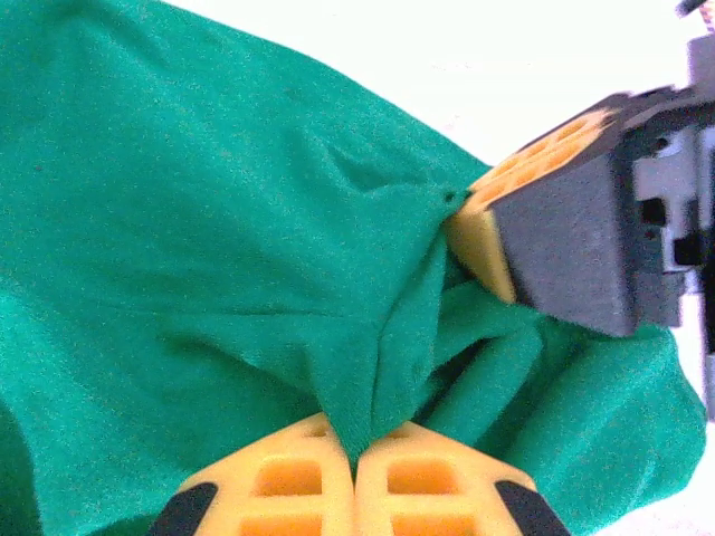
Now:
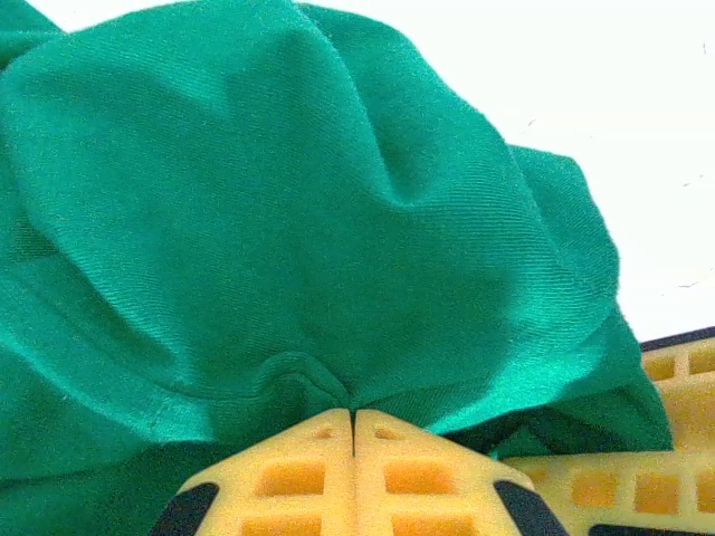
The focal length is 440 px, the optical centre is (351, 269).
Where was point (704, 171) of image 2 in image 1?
out of view
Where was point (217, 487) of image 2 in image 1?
on the gripper
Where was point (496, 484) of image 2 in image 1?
on the gripper
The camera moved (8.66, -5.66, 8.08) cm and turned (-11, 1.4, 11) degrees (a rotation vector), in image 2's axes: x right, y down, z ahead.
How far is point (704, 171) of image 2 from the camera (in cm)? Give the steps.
In image 1: out of view, so can't triangulate
Depth: about 30.9 cm
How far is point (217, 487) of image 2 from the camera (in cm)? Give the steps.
In image 1: it moves with the camera, so can't triangulate
Depth: about 6.2 cm
